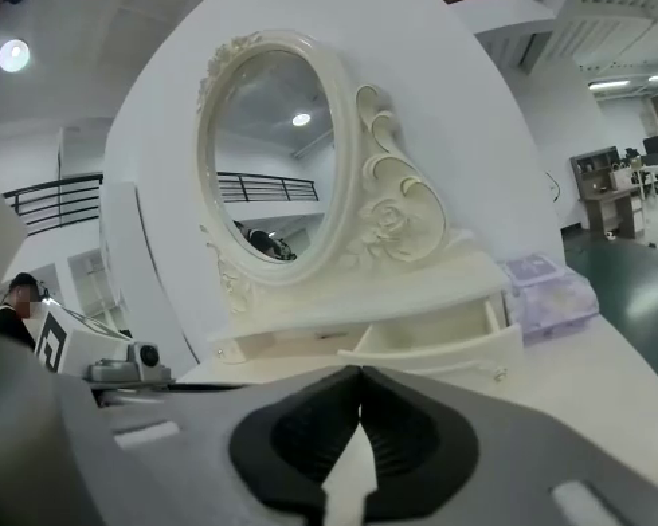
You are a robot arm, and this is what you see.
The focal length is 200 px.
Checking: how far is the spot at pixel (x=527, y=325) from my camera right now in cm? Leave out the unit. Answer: 14.9
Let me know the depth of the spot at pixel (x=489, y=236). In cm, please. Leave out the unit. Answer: 26.6
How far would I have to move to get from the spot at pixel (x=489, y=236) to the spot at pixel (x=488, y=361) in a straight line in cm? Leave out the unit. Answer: 23.4
